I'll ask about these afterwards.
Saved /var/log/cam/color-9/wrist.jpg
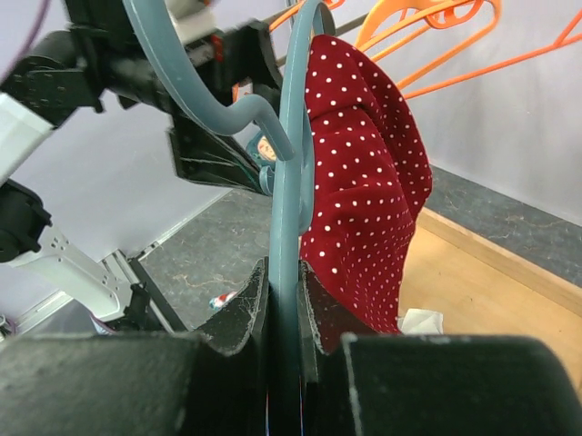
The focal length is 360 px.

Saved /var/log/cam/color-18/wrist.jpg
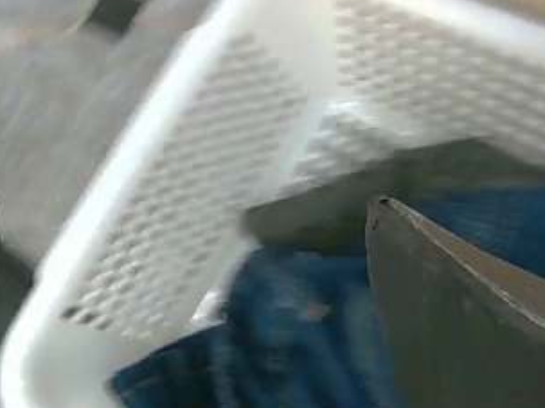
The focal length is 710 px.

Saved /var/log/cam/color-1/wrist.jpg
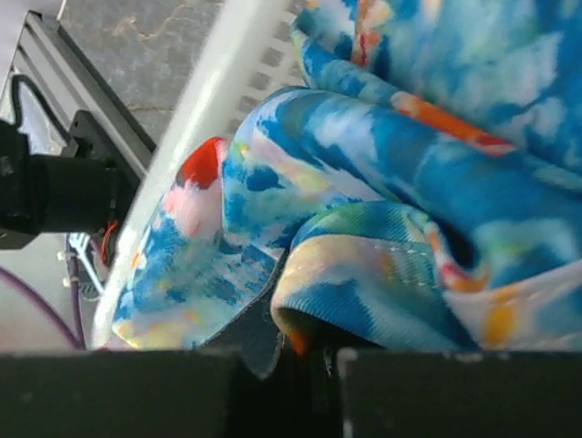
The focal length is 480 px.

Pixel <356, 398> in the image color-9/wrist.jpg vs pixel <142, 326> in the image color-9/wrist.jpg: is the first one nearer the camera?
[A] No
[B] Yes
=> [B]
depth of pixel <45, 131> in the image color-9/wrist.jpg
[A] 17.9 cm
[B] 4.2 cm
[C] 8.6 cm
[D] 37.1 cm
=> [D]
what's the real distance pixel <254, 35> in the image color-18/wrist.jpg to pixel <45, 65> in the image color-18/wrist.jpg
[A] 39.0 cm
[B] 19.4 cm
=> [B]
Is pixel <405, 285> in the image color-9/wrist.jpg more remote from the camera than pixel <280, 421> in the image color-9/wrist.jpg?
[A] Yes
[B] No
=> [A]
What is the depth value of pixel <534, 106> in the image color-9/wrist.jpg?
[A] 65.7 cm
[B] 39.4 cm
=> [A]
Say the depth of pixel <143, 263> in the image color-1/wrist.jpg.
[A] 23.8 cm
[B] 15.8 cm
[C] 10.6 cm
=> [B]
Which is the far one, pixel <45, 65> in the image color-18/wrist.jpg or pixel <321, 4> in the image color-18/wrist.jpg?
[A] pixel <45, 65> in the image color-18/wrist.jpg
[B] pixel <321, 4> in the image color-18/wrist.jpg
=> [A]
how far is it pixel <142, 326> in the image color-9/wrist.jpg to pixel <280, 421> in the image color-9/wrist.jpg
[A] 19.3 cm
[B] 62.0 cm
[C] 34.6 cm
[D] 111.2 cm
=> [B]
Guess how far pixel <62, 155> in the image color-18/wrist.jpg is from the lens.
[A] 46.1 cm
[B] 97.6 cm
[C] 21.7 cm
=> [A]
